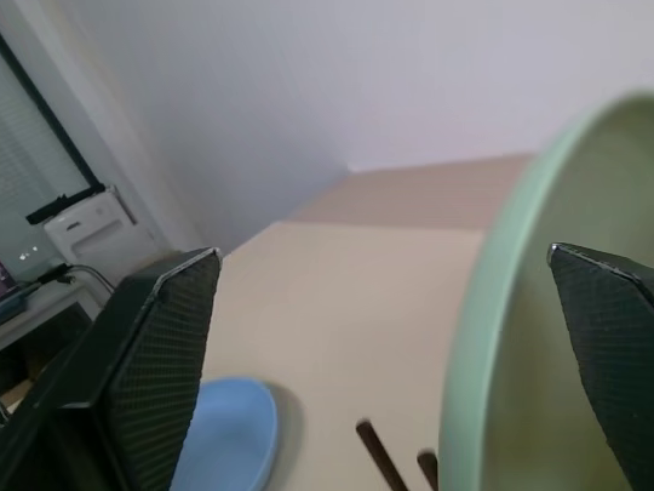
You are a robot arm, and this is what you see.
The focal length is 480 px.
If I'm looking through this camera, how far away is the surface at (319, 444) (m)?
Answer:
Approx. 0.345 meters
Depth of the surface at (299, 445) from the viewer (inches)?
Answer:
Approx. 14.0 inches
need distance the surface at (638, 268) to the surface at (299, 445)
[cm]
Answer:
Approx. 32.0 centimeters
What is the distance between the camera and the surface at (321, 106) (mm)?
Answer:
Approx. 892 millimeters
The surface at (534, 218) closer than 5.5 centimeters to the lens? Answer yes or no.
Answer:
No
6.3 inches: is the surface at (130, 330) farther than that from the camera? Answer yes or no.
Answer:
No
